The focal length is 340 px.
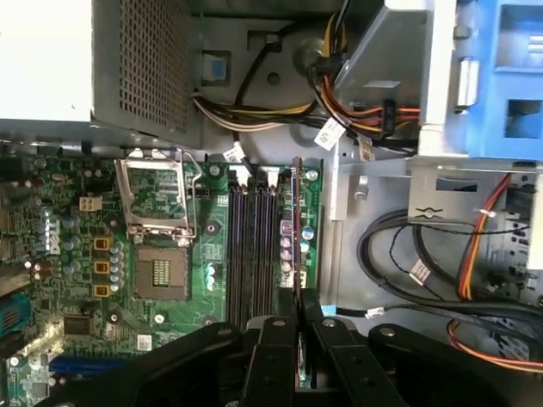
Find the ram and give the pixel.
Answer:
[295, 221]

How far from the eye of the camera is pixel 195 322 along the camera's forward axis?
0.264 meters

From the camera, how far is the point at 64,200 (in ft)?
0.842

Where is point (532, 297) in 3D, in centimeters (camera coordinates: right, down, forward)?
(18.3, 6.6, 23.5)

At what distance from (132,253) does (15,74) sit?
0.171 metres

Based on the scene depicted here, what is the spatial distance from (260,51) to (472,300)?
0.234 m

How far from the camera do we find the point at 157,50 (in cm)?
16.3

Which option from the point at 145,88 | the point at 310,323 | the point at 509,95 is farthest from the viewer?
the point at 145,88

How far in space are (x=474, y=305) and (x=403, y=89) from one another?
0.154 m

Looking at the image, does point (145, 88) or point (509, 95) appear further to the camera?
point (145, 88)

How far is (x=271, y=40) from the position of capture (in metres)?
0.248

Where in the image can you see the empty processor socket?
(162, 274)

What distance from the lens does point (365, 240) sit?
0.861 ft

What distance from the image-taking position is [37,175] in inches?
10.06

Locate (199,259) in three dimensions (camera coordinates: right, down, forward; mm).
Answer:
(-55, 43, 259)

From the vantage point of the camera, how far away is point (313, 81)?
202mm

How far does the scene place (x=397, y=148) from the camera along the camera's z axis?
0.230 metres

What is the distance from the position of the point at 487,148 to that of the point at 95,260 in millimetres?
262

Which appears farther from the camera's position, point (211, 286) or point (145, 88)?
point (211, 286)
